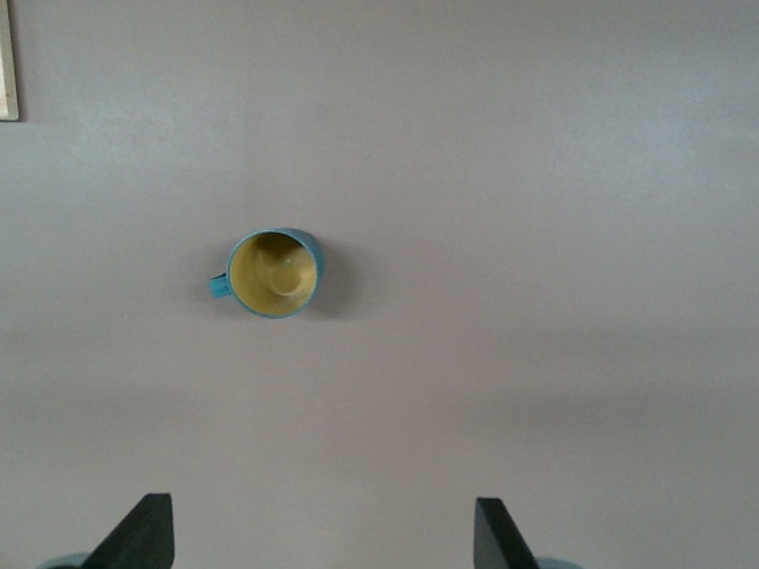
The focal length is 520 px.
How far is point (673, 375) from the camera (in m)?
0.57
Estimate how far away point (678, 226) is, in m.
0.53
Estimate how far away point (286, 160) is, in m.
0.53
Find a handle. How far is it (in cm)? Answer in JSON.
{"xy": [218, 285], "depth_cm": 52.8}
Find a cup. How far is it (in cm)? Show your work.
Position in the image: (274, 266)
Endpoints: (232, 253), (317, 288)
Size in the image = sqrt((317 - 232)**2 + (288 - 253)**2) = 92 px
Real size ~ 9.9 cm
Depth = focal length * real size / size in the image = 520 * 9.9 / 92 = 56.0 cm
